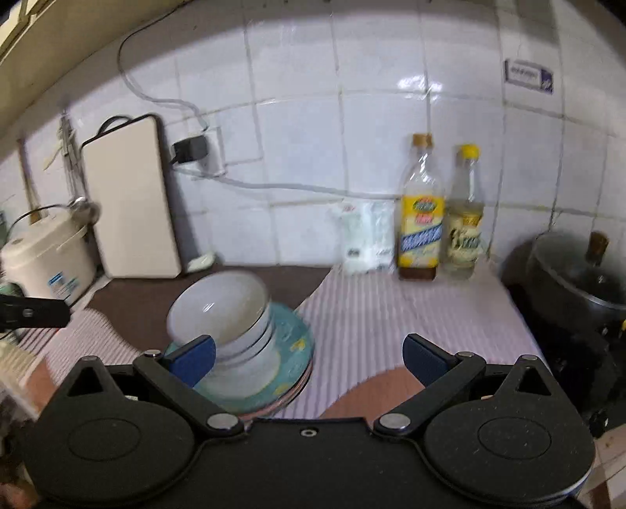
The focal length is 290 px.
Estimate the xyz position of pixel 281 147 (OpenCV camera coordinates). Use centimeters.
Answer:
(-5.0, -22.5, 50.0)

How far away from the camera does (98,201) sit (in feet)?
1.87

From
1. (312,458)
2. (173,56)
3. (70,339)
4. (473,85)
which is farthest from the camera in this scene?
(70,339)

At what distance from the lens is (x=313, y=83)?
42.7 centimetres

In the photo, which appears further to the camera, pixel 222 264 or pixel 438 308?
pixel 222 264

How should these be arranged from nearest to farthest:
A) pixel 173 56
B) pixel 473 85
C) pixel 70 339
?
pixel 473 85
pixel 173 56
pixel 70 339

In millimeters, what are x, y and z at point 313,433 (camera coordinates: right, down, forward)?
(1, 35, 56)

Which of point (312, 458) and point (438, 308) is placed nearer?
point (312, 458)

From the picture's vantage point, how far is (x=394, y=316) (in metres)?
0.45

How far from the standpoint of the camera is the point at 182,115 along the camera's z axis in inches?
18.96

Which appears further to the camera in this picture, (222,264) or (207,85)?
(222,264)

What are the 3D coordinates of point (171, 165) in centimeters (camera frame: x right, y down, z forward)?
(-28.8, -22.2, 54.0)

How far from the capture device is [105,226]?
1.948ft

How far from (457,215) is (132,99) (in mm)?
692

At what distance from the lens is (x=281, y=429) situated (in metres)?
0.06

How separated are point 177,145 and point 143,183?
5.97 inches

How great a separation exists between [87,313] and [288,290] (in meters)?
0.48

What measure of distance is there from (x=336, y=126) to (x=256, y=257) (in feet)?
1.06

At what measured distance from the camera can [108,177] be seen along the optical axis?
1.770 feet

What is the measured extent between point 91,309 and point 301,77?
666 millimetres

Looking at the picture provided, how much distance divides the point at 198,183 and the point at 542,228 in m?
0.75

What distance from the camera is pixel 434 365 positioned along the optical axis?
101 mm

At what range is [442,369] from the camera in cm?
9.5
